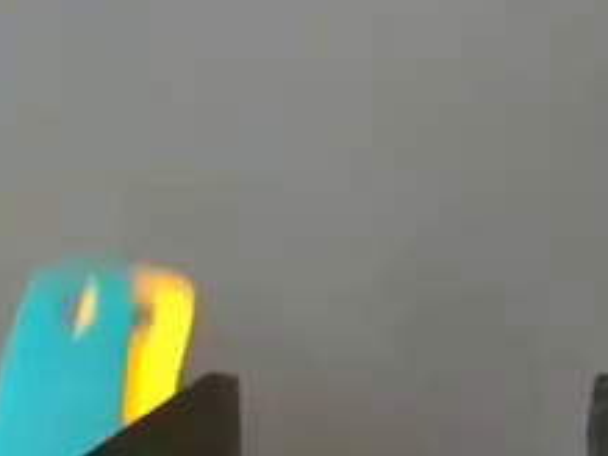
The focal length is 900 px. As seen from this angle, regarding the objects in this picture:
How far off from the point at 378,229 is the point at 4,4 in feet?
0.49

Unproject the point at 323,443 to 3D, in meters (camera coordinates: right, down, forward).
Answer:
(0.006, 0.066, 0.276)

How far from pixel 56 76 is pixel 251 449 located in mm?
138

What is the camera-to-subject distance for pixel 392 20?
0.993ft

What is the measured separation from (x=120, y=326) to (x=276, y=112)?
103 mm

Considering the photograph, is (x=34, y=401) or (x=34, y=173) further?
(x=34, y=173)

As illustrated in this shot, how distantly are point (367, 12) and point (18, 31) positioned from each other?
0.12 m

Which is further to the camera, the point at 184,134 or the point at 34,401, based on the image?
the point at 184,134

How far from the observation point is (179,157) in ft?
0.97

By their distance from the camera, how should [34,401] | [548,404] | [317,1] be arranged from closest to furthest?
[34,401] → [548,404] → [317,1]

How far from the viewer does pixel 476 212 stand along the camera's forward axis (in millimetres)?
288

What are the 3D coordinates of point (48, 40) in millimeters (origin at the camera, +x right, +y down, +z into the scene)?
(-86, -63, 307)

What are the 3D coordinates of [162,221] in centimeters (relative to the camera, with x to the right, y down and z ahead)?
(-4.6, -0.2, 29.3)

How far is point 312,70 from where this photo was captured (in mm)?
301

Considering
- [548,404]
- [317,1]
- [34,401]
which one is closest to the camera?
[34,401]

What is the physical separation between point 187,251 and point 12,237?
5.7cm

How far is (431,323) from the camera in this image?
28.1 centimetres

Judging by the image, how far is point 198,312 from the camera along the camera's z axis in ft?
0.94

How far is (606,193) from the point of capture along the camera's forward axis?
0.941 ft

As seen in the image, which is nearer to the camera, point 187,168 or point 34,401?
point 34,401

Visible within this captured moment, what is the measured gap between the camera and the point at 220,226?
291mm

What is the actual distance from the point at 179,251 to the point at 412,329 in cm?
7.8

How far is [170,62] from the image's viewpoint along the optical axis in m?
0.30
